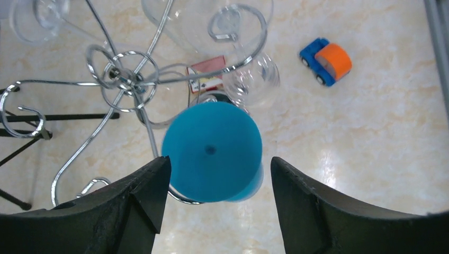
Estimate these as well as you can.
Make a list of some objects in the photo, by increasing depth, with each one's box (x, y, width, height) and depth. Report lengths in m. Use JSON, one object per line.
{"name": "blue plastic cup", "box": [162, 102, 102, 101], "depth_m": 0.170}
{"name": "clear wine glass", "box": [9, 0, 127, 49], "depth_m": 0.217}
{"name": "clear wine glass", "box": [223, 52, 57, 60], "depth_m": 0.507}
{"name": "red small box", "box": [186, 56, 40, 38], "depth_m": 0.511}
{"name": "clear wine glass", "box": [141, 0, 133, 56], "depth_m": 0.560}

